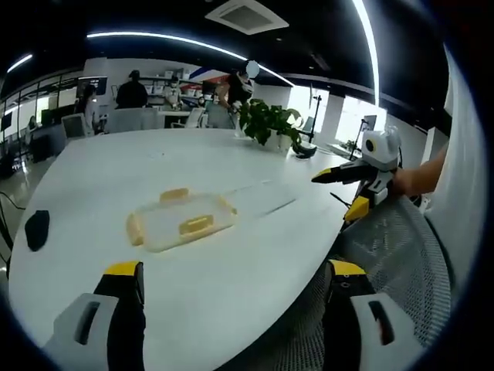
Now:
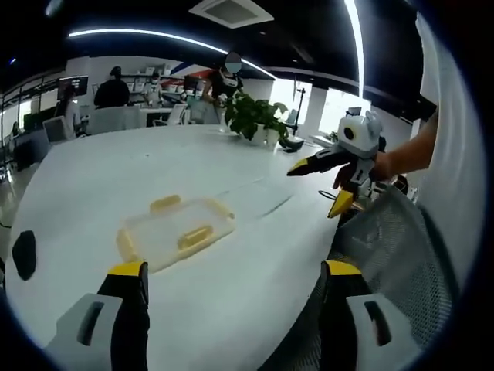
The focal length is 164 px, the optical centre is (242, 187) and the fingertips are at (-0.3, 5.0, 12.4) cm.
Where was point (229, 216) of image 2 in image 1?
[232, 212]
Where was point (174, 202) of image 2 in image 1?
[182, 195]
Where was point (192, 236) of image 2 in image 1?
[193, 223]
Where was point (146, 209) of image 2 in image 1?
[156, 198]
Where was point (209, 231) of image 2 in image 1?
[210, 221]
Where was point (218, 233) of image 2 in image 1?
[220, 224]
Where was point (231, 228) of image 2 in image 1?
[234, 222]
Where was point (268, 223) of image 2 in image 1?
[270, 220]
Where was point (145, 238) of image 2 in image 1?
[152, 223]
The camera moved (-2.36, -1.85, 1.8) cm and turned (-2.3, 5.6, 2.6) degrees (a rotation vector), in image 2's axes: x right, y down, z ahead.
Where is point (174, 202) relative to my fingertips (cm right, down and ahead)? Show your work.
Match in image 1: (182, 195)
Lens distortion: too large to triangulate
Depth by eye ~ 28.3 cm
Right of the camera ~ -12.7 cm
Down from the camera ~ 2.8 cm
From the fingertips = (right, down, depth) - fingertips = (-12.7, 2.8, 28.3) - (-0.3, 5.0, 12.4) = (-12.4, -2.2, 15.9) cm
Would closing now pinch that exact spot? no
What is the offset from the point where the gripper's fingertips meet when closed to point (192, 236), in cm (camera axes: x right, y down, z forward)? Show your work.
Match in image 1: (193, 223)
Lens distortion: too large to triangulate
Depth by eye ~ 20.9 cm
Right of the camera ~ -6.8 cm
Down from the camera ~ 6.6 cm
From the fingertips = (right, down, depth) - fingertips = (-6.8, 6.6, 20.9) - (-0.3, 5.0, 12.4) = (-6.5, 1.6, 8.5) cm
Would closing now pinch that exact spot? no
